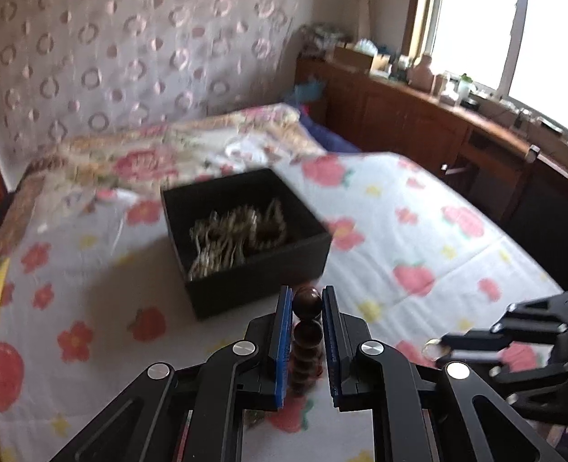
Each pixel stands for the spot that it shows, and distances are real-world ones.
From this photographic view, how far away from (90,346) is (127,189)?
740mm

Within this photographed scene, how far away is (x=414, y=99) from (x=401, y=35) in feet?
2.494

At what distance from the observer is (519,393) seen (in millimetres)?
109

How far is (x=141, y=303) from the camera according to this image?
22.9 cm

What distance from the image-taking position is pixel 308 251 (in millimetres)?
229

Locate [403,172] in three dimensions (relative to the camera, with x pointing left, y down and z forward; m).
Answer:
(-0.211, -0.104, 0.453)

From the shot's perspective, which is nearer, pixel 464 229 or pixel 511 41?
pixel 464 229

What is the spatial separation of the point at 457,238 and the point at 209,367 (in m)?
0.363

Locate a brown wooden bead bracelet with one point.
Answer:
(307, 338)

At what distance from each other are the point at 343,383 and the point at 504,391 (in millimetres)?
159

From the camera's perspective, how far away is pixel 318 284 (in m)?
0.262

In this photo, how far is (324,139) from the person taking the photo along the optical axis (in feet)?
3.888

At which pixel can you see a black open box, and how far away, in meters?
(245, 234), 0.270 meters

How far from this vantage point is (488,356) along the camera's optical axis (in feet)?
0.501

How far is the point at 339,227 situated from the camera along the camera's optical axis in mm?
326

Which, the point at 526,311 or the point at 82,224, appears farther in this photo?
the point at 82,224

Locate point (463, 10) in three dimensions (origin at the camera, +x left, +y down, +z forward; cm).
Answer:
(-116.8, -149.2, 112.6)

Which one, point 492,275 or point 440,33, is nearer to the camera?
point 492,275

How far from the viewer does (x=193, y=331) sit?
0.215m
